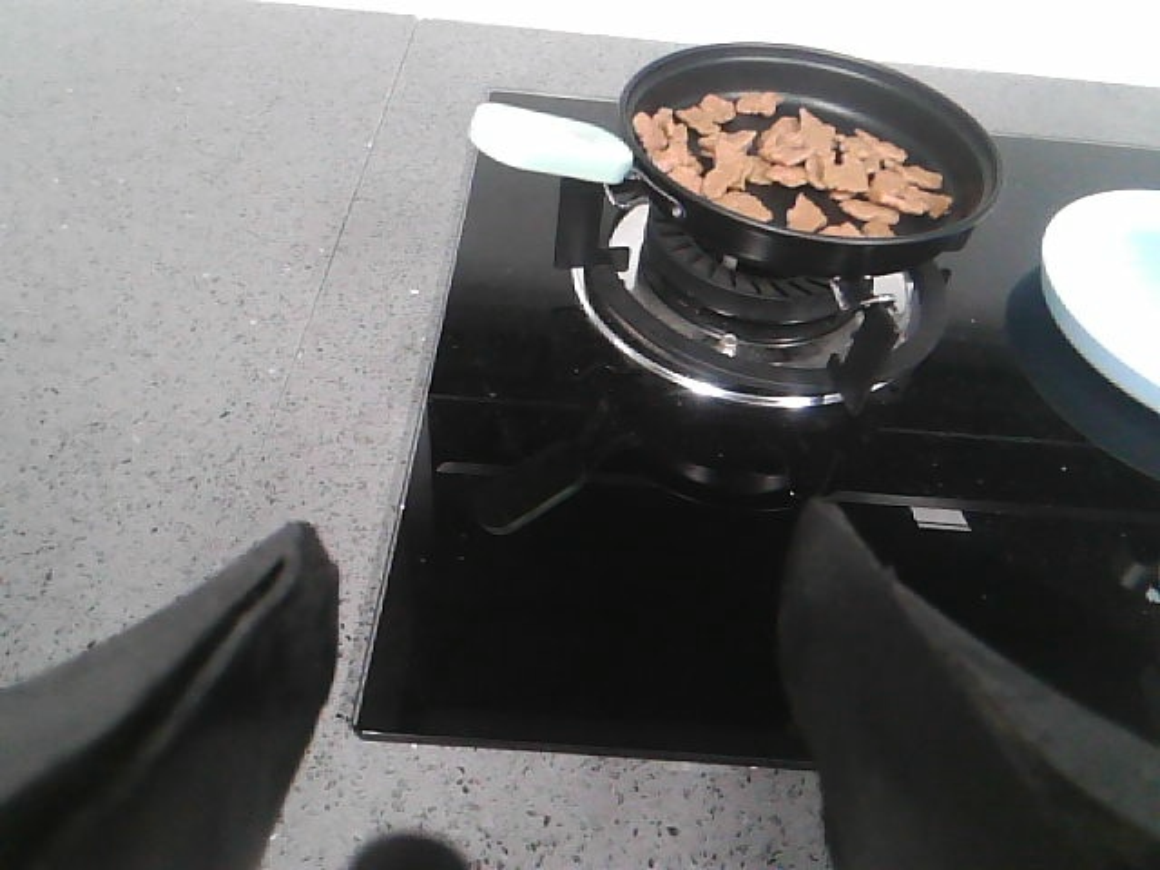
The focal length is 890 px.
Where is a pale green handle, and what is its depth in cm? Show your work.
Pixel: (530, 140)
Edge pixels: (470, 127), (631, 162)
Apparent size = sqrt((631 - 470)^2 + (162 - 127)^2) = 165 px
Real size: about 6.1 cm
Distance = focal length * real size / apparent size = 890 * 6.1 / 165 = 32.9 cm
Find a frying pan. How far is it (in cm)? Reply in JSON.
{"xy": [852, 91], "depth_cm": 43.6}
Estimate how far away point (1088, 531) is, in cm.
35.7
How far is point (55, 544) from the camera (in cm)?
32.2
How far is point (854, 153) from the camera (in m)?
0.410
